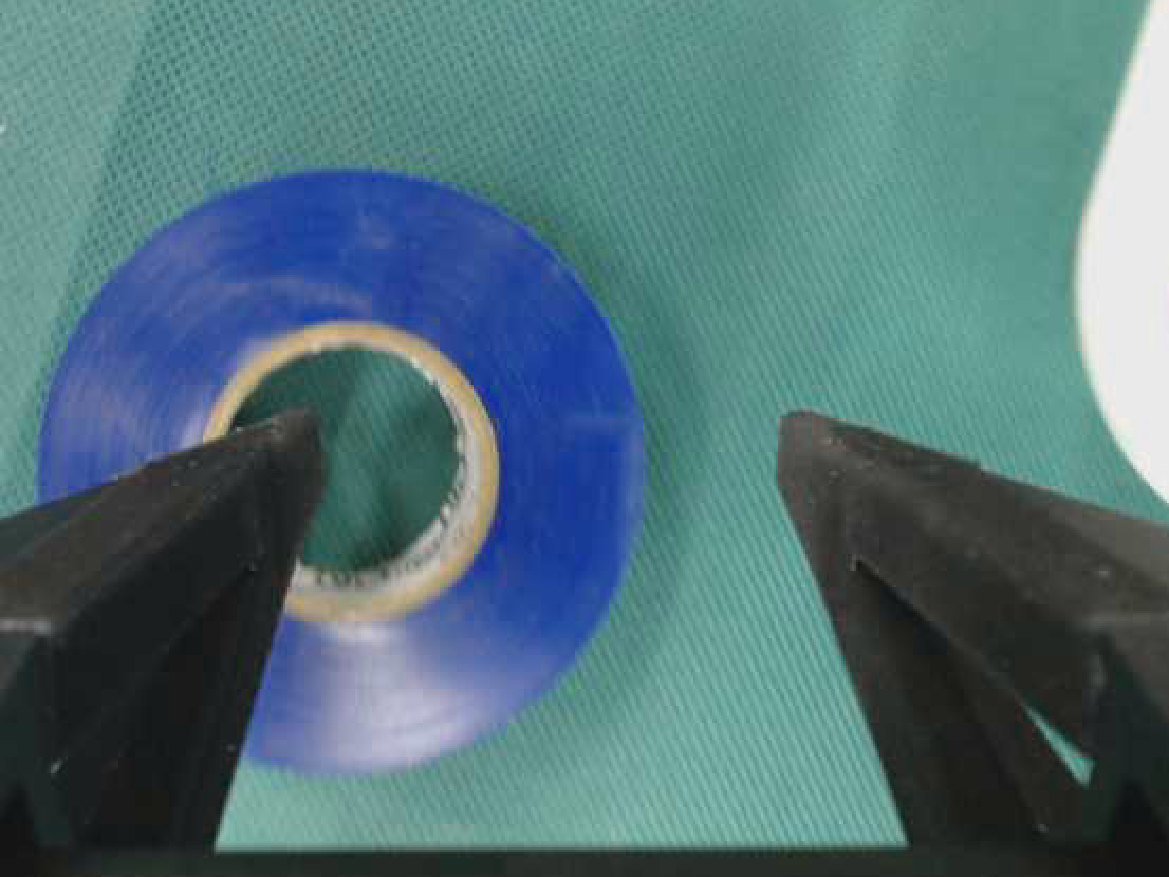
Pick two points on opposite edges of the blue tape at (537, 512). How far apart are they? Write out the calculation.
Physical size ≈ 7.7 cm
Edges: (171, 224), (550, 684)
Size in pixels = √((550 - 171)² + (684 - 224)²) = 596 px
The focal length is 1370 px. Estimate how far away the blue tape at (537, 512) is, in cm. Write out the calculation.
Distance = focal length × physical size / size in pixels = 1370 × 7.7 / 596 = 17.7 cm
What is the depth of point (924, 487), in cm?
11.9
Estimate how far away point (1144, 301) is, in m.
0.16
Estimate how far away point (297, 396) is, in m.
0.19
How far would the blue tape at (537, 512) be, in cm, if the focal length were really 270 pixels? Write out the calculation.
Distance = focal length × physical size / size in pixels = 270 × 7.7 / 596 = 3.5 cm
